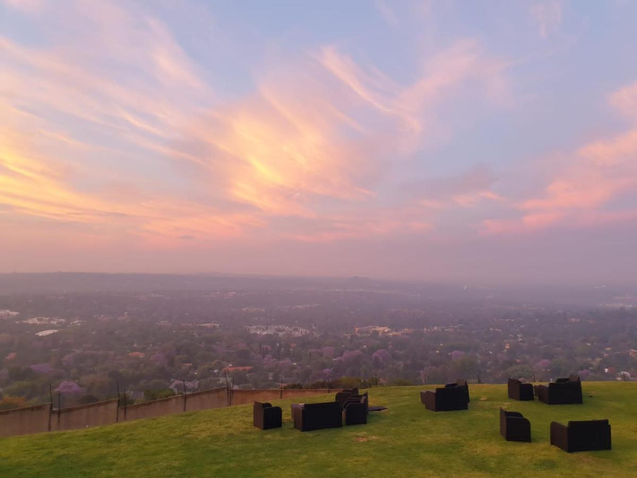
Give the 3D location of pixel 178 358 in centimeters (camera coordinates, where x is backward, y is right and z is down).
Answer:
(-7125, -2463, 2100)

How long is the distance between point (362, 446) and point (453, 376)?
55.4 metres

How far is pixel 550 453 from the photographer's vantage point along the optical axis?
9.93 meters

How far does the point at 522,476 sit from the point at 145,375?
58262 millimetres

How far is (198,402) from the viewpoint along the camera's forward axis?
22.0m

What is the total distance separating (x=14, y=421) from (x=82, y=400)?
8.71 meters

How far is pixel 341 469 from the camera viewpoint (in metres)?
9.20

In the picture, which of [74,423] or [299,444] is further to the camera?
[74,423]

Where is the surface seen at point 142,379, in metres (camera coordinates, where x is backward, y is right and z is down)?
(-55.16, -23.90, 19.07)

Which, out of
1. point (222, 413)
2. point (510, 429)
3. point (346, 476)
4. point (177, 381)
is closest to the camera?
point (346, 476)

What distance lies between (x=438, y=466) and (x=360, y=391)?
1075 cm

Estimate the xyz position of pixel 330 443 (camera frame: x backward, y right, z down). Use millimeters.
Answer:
(-11273, 332, 5666)

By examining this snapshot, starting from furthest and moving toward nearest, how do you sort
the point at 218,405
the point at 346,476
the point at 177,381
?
the point at 177,381
the point at 218,405
the point at 346,476

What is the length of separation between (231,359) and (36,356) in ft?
105

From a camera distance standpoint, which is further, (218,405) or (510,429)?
(218,405)

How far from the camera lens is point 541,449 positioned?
1022cm

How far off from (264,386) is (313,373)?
70.9ft

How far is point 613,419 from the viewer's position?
1310cm

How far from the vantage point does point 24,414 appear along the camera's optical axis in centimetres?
1769

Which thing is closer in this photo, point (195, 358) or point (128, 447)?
point (128, 447)

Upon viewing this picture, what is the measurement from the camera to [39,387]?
44.2 meters

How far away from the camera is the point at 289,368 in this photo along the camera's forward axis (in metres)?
68.4

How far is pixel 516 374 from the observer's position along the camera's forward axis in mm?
56062
